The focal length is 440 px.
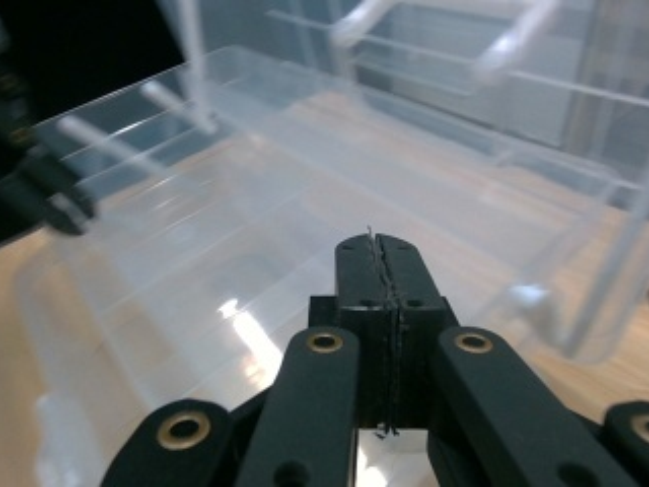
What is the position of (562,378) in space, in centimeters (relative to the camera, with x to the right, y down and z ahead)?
(16.8, 9.5, 30.5)

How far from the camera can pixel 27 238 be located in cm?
51.9

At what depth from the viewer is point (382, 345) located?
0.080 metres

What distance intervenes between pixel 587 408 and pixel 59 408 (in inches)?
12.60

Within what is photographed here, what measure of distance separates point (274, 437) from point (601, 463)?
0.122ft

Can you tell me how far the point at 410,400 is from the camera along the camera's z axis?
0.082 metres

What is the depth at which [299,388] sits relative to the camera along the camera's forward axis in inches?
2.40

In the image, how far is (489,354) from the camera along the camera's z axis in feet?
0.228

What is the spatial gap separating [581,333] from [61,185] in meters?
0.351

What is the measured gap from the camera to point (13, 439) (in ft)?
1.078

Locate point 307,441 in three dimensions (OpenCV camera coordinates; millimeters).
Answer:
(-2, 23, 52)

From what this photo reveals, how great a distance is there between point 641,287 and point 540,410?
0.367 meters

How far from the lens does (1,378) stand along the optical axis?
372 millimetres

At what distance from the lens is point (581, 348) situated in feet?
1.051

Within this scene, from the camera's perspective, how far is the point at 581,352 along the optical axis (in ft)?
1.043

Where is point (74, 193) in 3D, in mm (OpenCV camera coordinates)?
(-115, -23, 205)

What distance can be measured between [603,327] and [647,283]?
0.059 metres
